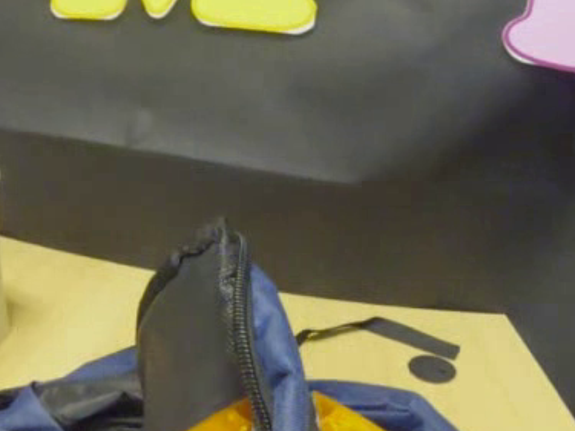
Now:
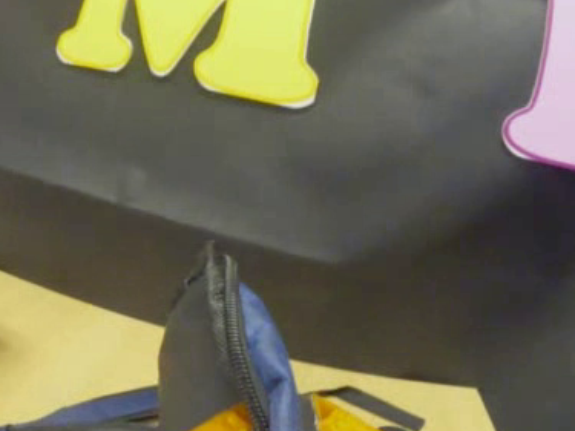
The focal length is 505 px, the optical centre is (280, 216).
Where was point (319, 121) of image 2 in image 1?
[321, 44]
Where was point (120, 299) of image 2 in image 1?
[136, 249]
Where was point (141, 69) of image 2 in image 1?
[138, 14]
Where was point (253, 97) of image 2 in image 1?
[253, 27]
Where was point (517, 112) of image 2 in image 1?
[515, 20]
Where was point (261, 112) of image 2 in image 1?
[262, 41]
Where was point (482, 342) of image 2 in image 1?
[507, 260]
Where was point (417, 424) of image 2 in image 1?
[452, 351]
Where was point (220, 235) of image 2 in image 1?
[233, 169]
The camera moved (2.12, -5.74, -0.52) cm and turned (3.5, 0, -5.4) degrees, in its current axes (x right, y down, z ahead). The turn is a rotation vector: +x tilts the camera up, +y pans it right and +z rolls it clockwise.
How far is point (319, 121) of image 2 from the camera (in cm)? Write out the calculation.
Match in image 1: (321, 44)
Lens distortion: too large to triangulate
Depth by eye ≈ 54.2 cm
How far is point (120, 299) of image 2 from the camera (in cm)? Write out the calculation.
Match in image 1: (136, 249)
Lens distortion: too large to triangulate
Depth by eye ≈ 66.1 cm
